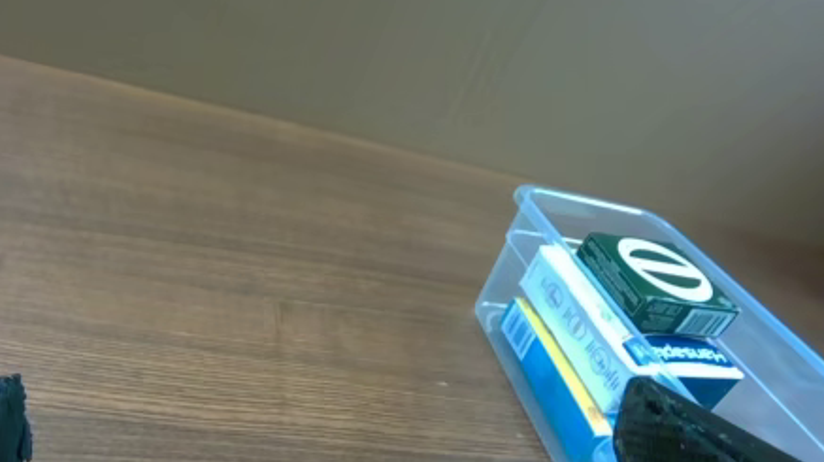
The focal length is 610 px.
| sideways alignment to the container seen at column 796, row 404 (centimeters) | 25.2 right |
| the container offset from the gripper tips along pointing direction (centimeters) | 17.1 |
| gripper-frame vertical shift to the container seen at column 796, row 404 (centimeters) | 17.3 down |
